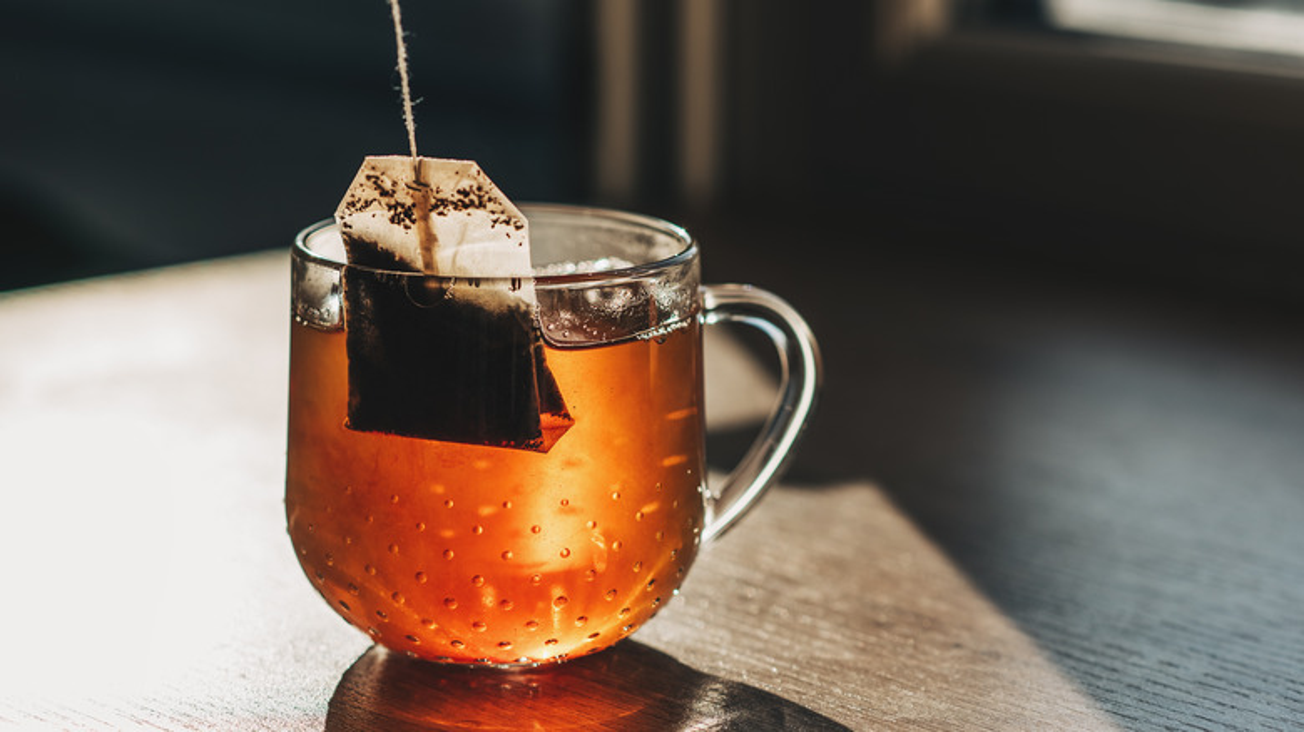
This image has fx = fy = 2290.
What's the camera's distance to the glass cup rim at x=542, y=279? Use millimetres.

427 mm

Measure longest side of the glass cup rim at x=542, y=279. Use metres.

0.080 m

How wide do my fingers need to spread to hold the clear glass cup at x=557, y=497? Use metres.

0.107 m

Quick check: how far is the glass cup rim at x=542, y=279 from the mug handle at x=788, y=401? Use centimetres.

9.0 cm

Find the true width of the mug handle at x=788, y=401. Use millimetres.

29 mm

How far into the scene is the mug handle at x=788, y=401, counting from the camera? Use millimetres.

498 mm

